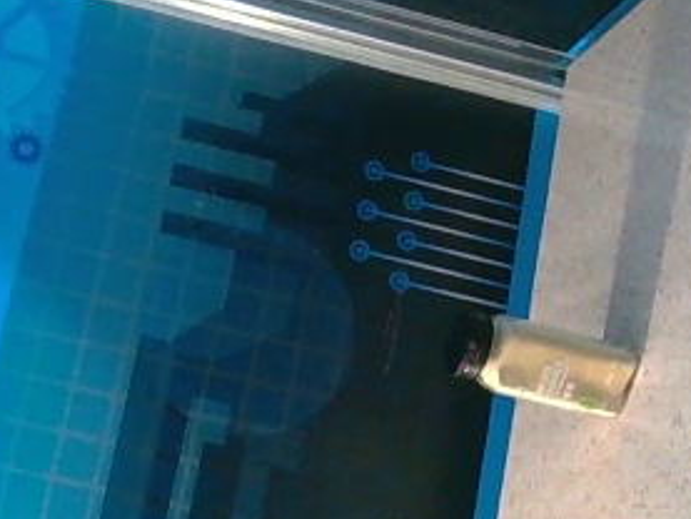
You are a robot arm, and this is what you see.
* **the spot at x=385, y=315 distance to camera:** 85.3 centimetres
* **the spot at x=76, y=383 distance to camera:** 76.6 centimetres
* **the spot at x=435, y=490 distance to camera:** 82.6 centimetres
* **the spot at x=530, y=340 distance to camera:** 61.7 centimetres
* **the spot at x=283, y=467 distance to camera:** 79.4 centimetres
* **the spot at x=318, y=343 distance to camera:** 83.0 centimetres
